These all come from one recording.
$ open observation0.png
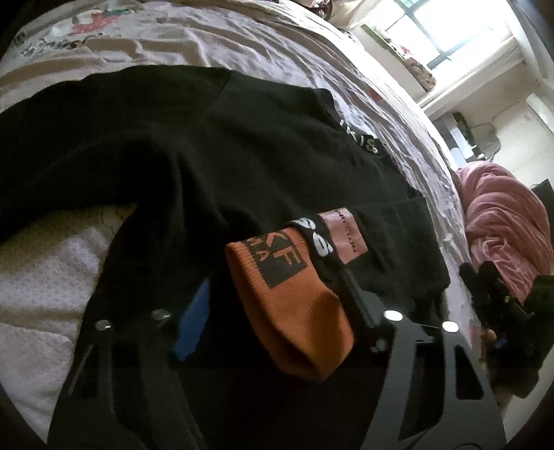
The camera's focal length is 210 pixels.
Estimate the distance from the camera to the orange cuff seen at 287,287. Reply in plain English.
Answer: The orange cuff seen at 287,287 appears at a camera distance of 9.6 centimeters.
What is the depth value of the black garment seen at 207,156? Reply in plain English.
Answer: The camera is separated from the black garment seen at 207,156 by 12.9 centimeters.
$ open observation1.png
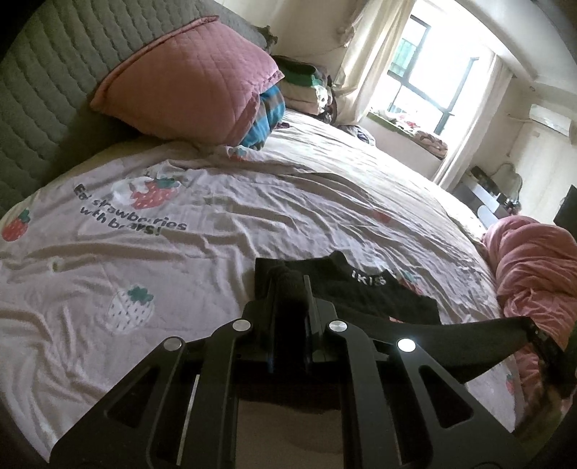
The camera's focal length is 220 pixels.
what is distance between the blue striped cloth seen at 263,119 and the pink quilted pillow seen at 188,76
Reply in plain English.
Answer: The vector from the blue striped cloth seen at 263,119 to the pink quilted pillow seen at 188,76 has a length of 29.1 centimeters.
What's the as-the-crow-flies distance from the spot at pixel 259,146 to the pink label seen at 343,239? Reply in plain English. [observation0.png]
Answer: The distance separating the spot at pixel 259,146 and the pink label seen at 343,239 is roughly 10.1 centimeters.
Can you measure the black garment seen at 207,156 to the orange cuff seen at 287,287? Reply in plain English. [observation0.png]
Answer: Measured in 3D, the distance from the black garment seen at 207,156 to the orange cuff seen at 287,287 is 9.4 centimeters.
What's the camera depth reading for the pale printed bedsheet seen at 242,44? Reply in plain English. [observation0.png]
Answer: The camera depth at the pale printed bedsheet seen at 242,44 is 22.9 centimeters.
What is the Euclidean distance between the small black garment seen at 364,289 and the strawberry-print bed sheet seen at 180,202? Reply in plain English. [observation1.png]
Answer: The Euclidean distance from the small black garment seen at 364,289 to the strawberry-print bed sheet seen at 180,202 measures 38.2 centimeters.
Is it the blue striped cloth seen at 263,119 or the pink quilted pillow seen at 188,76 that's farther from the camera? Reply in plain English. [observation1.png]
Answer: Measured from the camera, the farther of the blue striped cloth seen at 263,119 and the pink quilted pillow seen at 188,76 is the blue striped cloth.
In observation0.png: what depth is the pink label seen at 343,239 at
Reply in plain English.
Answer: The pink label seen at 343,239 has a depth from the camera of 17.1 centimeters.
